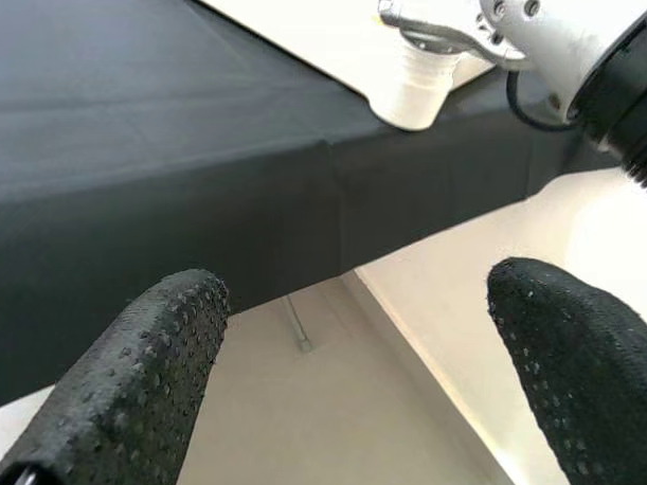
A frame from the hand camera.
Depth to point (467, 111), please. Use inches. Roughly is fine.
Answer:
14 in from the camera.
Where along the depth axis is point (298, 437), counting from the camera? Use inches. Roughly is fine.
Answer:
I'd estimate 32 in.
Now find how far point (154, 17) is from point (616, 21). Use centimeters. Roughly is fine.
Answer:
Close to 34 cm.
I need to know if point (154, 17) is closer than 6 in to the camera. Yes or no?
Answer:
no
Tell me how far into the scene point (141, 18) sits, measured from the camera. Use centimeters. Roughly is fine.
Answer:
Somewhere near 35 cm.
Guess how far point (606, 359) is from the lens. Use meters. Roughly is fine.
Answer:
0.06 m from the camera.
